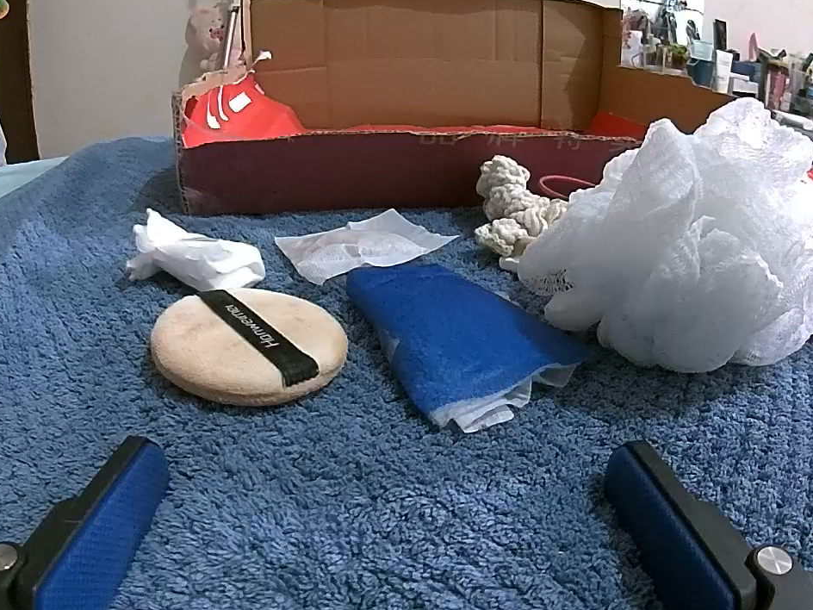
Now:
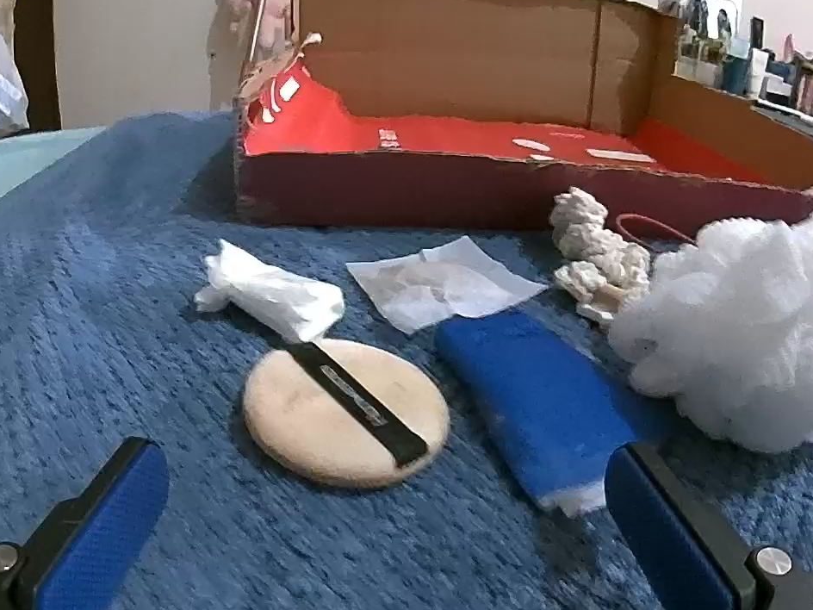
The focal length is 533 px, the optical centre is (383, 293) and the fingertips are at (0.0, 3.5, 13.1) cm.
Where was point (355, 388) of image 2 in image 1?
[254, 321]
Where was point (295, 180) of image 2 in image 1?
[231, 170]
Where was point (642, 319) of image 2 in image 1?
[550, 247]
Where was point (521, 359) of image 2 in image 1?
[425, 295]
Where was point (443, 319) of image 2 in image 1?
[354, 268]
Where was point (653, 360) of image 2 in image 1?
[562, 287]
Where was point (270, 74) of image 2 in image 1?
[216, 84]
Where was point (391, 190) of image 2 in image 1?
[321, 173]
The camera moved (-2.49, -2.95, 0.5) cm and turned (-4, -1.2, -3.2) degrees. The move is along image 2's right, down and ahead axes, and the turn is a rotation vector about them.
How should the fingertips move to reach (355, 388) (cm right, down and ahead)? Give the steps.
In image 1: (254, 321)
Lens distortion: small
With the camera's turn undone = (254, 321) rotated by (4, 1.2, 3.2) degrees = (266, 277)
Shift in y = 277 − 388 = -111 px
Pixels from centre = 277 − 293 = -16 px
Depth = (focal length × move down − pixels from centre × move ahead) / shift = (533 × (-2.95) − (-16) × 0.5) / (-111) = (-1572.35 − (-8)) / (-111) = -1564.35 / (-111) = 14.1 cm
Right of the camera = (x − centre x) × depth / focal length = (355 − 383) × 14.1 / 533 = -0.7 cm
Down from the camera = (y − centre y) × depth / focal length = (388 − 293) × 14.1 / 533 = 2.5 cm
Offset = (right, down, depth) − fingertips = (-0.7, 2.5, 14.1) − (0.0, 3.5, 13.1) = (-0.7, -1.0, 1.0) cm
Would the fingertips close on that exact spot? maybe
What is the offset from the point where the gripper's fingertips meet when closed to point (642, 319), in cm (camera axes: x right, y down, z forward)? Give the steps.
In image 1: (550, 247)
Lens distortion: large, but it has little effect on this depth
With the camera's turn undone = (550, 247) rotated by (4, 1.2, 3.2) degrees = (567, 219)
Shift in y = 219 − 319 = -100 px
Pixels from centre = 219 − 293 = -74 px
Depth = (focal length × move down − pixels from centre × move ahead) / shift = (533 × (-2.95) − (-74) × 0.5) / (-100) = (-1572.35 − (-37)) / (-100) = -1535.35 / (-100) = 15.4 cm
Right of the camera ≈ 8.2 cm
Down from the camera ≈ 0.8 cm
Offset = (right, down, depth) − fingertips = (8.2, 0.8, 15.4) − (0.0, 3.5, 13.1) = (8.2, -2.7, 2.3) cm
Would the fingertips close on that exact spot? no
